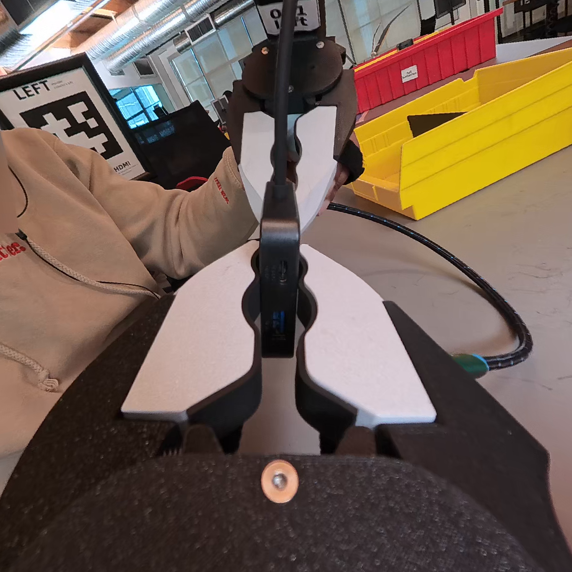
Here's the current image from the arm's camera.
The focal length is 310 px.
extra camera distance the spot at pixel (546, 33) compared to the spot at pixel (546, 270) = 102.1 inches
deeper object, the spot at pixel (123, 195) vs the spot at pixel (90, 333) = the spot at pixel (123, 195)
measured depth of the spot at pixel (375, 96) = 33.5 inches
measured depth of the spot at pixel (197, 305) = 3.6 inches
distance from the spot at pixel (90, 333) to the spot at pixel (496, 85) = 27.2 inches
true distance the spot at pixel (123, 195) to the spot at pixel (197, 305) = 16.7 inches
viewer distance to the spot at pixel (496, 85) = 19.1 inches
